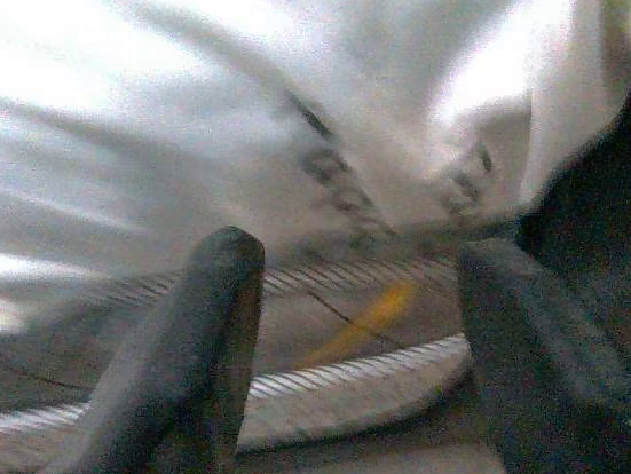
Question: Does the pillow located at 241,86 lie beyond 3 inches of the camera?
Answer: Yep.

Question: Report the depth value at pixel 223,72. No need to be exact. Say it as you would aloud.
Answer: Four inches.

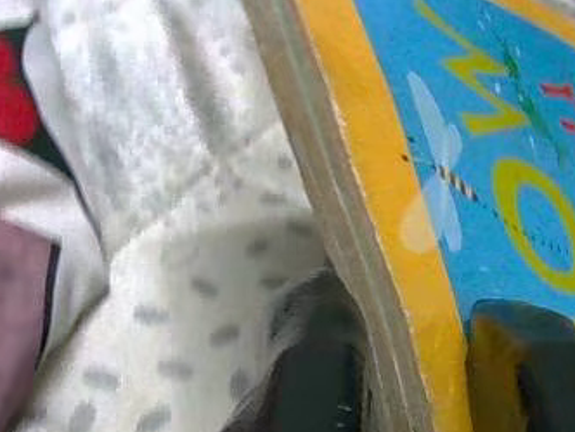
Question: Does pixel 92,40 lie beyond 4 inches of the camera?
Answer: Yep.

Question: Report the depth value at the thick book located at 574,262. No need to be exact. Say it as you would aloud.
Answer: Five inches.

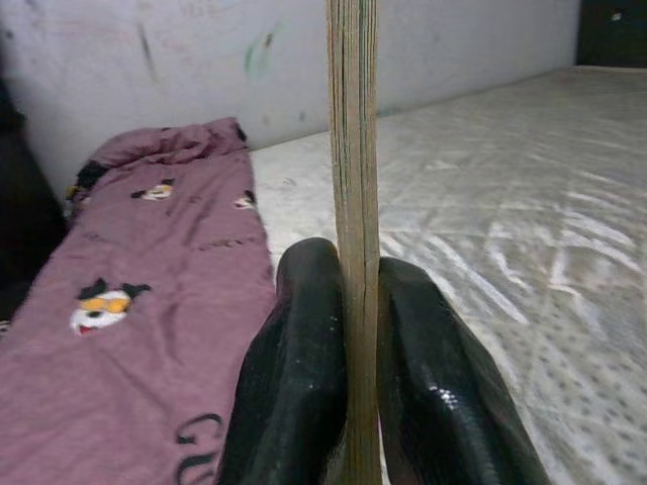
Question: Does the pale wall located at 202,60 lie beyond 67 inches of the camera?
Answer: Nope.

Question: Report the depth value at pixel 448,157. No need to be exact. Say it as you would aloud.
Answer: Thirty-six inches.

